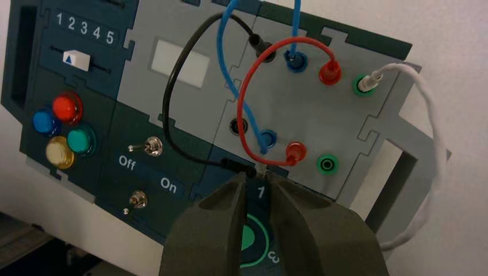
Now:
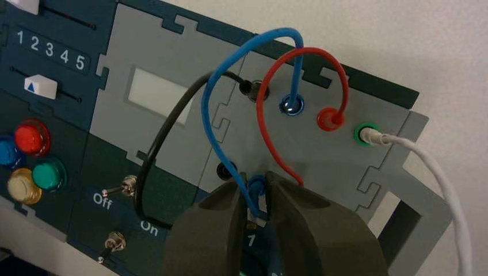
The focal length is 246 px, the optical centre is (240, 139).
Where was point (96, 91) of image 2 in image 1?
[123, 62]
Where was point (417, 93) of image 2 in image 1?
[410, 45]
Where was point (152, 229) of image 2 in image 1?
[171, 186]
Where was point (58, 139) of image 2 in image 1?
[89, 108]
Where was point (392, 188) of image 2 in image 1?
[389, 135]
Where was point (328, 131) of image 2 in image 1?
[329, 85]
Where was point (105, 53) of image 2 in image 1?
[131, 28]
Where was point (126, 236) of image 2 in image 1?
[148, 194]
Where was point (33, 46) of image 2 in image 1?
[70, 26]
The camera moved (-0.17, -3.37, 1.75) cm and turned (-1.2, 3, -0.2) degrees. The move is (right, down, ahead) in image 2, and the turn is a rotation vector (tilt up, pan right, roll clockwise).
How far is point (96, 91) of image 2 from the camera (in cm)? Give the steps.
In image 1: (123, 62)
Lens distortion: small
Corrected for the turn = (123, 62) rotated by (1.2, -3, 0.2) degrees = (106, 54)
Shift in y = 54 − 91 = -37 px
Pixels from centre = 54 − 139 = -85 px
Depth = (focal length × move down − pixels from centre × move ahead) / shift = (246 × (-3.37) − (-85) × 1.75) / (-37) = (-829.02 − (-148.75)) / (-37) = -680.27 / (-37) = 18.4 cm
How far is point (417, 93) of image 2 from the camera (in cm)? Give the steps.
In image 1: (410, 45)
Lens distortion: small
Corrected for the turn = (410, 45) rotated by (1.2, -3, 0.2) degrees = (393, 43)
Shift in y = 43 − 93 = -50 px
Pixels from centre = 43 − 139 = -96 px
Depth = (focal length × move down − pixels from centre × move ahead) / shift = (246 × (-3.37) − (-96) × 1.75) / (-50) = (-829.02 − (-168)) / (-50) = -661.02 / (-50) = 13.2 cm
